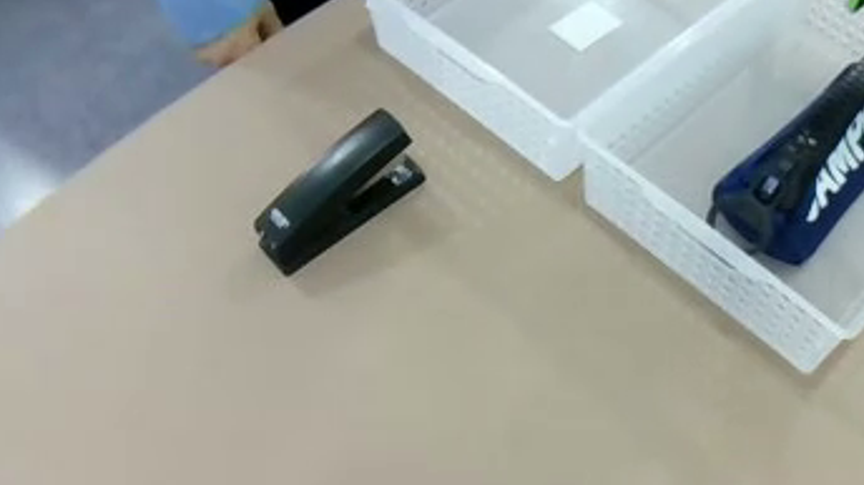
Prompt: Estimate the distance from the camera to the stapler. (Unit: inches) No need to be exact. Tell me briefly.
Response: It's about 22 inches away.

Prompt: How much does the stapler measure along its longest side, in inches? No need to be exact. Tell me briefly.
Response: 5 inches, roughly.

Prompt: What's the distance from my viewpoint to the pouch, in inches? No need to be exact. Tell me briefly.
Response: I'd estimate 22 inches.

